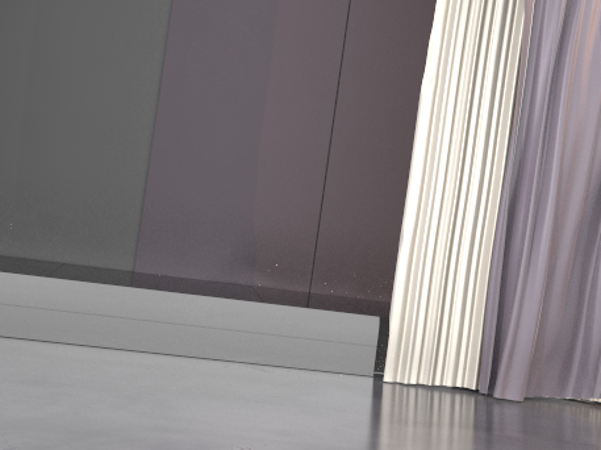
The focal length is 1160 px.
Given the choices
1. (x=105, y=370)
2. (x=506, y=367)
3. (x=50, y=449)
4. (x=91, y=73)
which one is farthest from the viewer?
(x=91, y=73)

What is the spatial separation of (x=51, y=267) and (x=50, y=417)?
2.38 meters

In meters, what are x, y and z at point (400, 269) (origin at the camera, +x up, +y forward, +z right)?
(-0.21, 5.65, 0.49)

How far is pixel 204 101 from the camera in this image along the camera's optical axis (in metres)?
6.69

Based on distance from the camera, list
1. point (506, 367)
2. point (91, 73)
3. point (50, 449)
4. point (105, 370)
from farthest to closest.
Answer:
point (91, 73), point (506, 367), point (105, 370), point (50, 449)

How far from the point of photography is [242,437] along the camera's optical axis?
3956 millimetres

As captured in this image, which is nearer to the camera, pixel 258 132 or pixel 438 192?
pixel 438 192

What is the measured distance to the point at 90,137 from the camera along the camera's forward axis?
665 centimetres

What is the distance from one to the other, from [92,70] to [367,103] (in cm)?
156

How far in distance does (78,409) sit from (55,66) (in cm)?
300

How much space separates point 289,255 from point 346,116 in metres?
0.87

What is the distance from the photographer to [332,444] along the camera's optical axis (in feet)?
13.2

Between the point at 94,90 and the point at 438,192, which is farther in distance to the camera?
the point at 94,90

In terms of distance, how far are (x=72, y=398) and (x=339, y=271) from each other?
2.72 m

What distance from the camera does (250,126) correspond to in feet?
22.0

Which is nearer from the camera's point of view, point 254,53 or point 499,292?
point 499,292

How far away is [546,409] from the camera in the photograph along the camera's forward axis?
541cm

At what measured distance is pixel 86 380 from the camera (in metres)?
4.69

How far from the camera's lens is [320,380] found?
5452mm

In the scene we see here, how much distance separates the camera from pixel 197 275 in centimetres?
671

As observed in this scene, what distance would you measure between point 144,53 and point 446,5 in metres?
1.89

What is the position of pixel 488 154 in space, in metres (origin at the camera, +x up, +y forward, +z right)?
(0.35, 5.70, 0.93)

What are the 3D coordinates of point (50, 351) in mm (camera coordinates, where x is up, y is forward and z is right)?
(-560, 5332, -1099)
